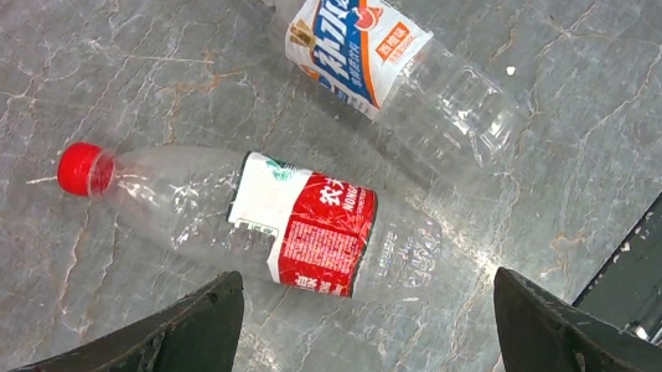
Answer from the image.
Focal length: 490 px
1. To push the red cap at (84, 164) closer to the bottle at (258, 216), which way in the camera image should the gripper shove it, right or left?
right
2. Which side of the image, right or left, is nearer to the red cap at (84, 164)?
left
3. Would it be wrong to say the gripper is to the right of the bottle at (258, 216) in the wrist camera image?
no
